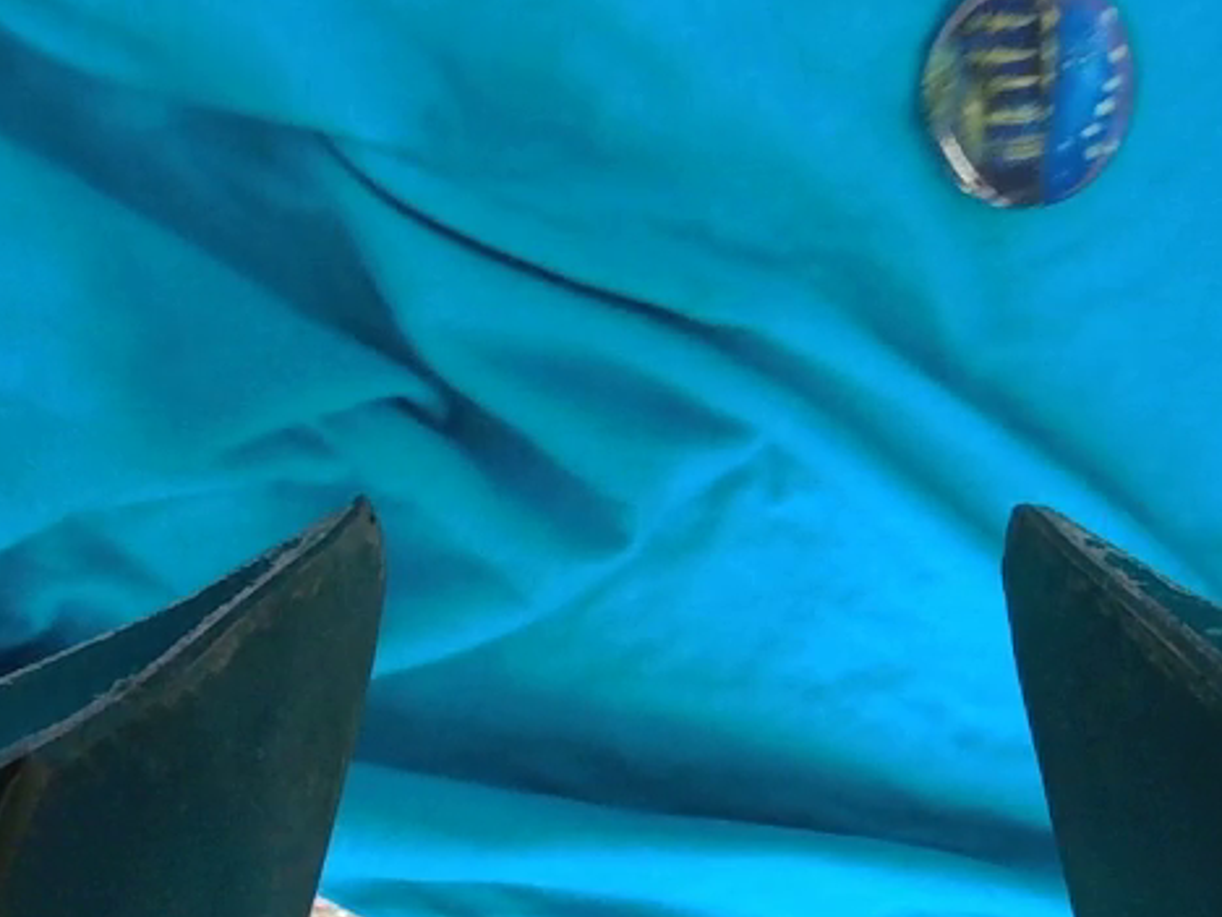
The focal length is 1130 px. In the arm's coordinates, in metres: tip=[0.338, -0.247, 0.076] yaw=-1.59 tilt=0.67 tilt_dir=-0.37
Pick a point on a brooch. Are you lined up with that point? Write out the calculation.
Brooch: at (1027, 87)
Going straight down, the gripper lands at: (610, 414)
Offset right in the image: about 0.081 m
Offset up in the image: about 0.057 m
Image right, in the arm's axes = (cos(yaw), sin(yaw)) = (cos(-1.59), sin(-1.59)) = (-0.019, -1.000)
Image up, in the arm's axes = (-sin(yaw), cos(yaw)) = (1.000, -0.019)
Move = offset right * image right + offset up * image up = 0.081 * (-0.019, -1.000) + 0.057 * (1.000, -0.019) = (0.055, -0.082) m
New position = tip + move = (0.338, -0.247) + (0.055, -0.082) = (0.393, -0.329) m
Distance to move = sqrt(0.055^2 + (-0.082)^2) = 0.099 m
Lined up (within 0.02 m)? 0.099 >= 0.02, so no
